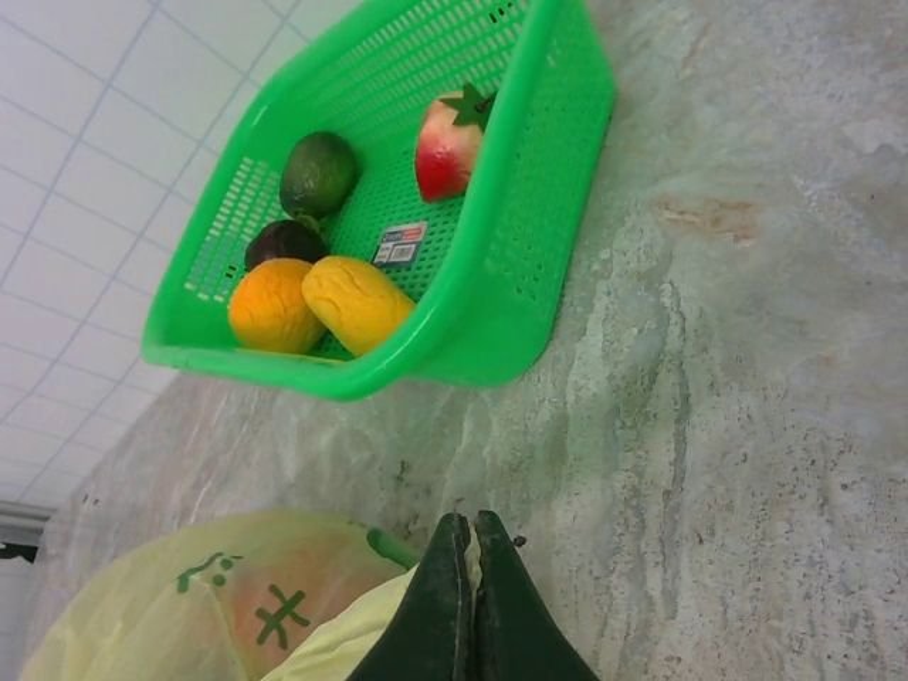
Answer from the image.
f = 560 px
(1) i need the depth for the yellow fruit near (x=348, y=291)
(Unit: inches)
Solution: 12.9 in
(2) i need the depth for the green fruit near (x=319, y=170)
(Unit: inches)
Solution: 18.1 in
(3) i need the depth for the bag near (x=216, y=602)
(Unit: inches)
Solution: 6.8 in
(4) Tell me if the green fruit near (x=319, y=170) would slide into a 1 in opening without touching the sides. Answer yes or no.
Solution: no
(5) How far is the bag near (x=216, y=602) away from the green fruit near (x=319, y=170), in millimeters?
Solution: 365 mm
